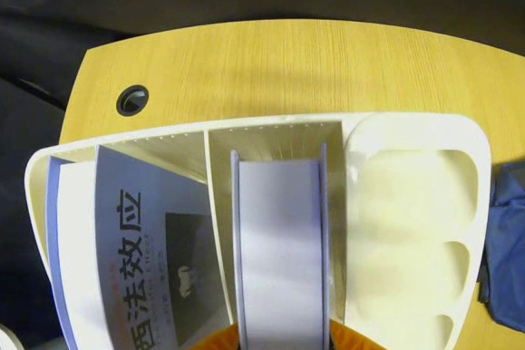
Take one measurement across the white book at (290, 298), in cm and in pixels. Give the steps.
Physical span ≈ 3.8 cm
Edge pixels: (236, 300), (327, 298)
Span in the image = √((327 - 236)² + (300 - 298)²) = 91 px
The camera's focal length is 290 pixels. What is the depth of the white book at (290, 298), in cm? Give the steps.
Distance = focal length × physical span / span in the image = 290 × 3.8 / 91 = 12.1 cm
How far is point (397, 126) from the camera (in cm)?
14.9
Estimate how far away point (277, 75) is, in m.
0.340
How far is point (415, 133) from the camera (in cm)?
14.9
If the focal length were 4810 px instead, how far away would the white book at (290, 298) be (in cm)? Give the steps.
Distance = focal length × physical span / span in the image = 4810 × 3.8 / 91 = 200.9 cm
